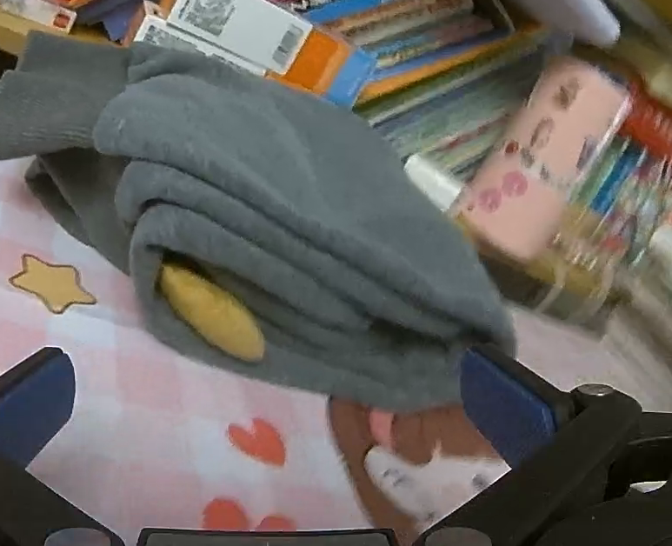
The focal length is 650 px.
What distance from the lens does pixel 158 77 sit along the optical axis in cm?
26.7

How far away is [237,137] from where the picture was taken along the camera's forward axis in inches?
10.12

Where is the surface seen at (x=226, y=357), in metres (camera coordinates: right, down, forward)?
(-0.044, 0.035, 0.261)

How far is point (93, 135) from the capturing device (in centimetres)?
22.4

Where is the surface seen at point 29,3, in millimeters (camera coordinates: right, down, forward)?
(-196, -170, 357)

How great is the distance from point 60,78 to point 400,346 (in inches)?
7.74

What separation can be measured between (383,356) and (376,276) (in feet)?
0.181

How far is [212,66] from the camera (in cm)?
29.5

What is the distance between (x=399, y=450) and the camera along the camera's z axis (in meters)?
0.284

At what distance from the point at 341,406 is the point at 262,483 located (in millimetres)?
76

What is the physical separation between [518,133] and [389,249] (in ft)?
0.966

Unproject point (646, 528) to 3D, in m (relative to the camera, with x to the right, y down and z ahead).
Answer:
(0.035, 0.029, 0.063)

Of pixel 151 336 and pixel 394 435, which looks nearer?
pixel 151 336

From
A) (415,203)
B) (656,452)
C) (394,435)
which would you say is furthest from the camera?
(415,203)

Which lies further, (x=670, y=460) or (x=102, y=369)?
(x=102, y=369)

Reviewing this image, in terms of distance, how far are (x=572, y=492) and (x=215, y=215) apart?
0.180 metres

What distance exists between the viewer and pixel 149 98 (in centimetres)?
24.3

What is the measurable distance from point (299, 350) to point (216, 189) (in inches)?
3.28

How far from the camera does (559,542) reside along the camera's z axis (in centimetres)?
6.3

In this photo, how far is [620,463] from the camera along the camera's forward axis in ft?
0.285

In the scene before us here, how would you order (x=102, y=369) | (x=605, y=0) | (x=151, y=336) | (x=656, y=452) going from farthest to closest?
1. (x=605, y=0)
2. (x=151, y=336)
3. (x=102, y=369)
4. (x=656, y=452)

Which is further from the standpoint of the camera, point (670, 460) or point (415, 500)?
point (415, 500)

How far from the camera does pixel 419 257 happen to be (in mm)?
289
